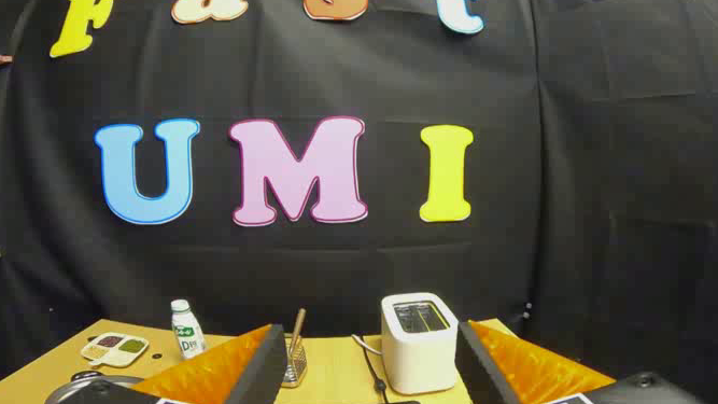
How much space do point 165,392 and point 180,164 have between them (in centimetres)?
93.2

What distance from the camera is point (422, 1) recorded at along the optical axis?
0.992 m

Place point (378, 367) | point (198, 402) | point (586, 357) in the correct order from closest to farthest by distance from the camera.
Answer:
point (198, 402) < point (378, 367) < point (586, 357)

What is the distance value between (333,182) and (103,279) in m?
0.805

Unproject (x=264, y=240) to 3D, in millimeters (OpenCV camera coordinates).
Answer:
(-262, 125, 930)

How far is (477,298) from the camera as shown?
105.0 cm

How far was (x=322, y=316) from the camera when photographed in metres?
0.962

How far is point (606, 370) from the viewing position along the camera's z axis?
75.3cm

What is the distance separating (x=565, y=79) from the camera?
3.239 feet

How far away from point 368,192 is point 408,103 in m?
0.325

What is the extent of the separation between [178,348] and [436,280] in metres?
0.773

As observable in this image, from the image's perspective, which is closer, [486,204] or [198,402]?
[198,402]

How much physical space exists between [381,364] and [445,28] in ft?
3.767

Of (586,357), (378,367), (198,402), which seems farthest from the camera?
(586,357)

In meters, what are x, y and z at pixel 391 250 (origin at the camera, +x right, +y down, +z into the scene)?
(0.093, 0.161, 0.993)

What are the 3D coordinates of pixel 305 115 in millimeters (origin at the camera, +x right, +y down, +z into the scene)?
(-153, -272, 935)

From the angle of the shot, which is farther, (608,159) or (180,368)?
(608,159)

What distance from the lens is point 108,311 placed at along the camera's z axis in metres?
0.826

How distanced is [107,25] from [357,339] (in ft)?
4.300

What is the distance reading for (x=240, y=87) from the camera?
2.952 feet

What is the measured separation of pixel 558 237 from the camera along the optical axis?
1.023m

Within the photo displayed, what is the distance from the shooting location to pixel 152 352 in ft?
2.207

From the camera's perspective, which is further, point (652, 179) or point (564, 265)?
point (564, 265)
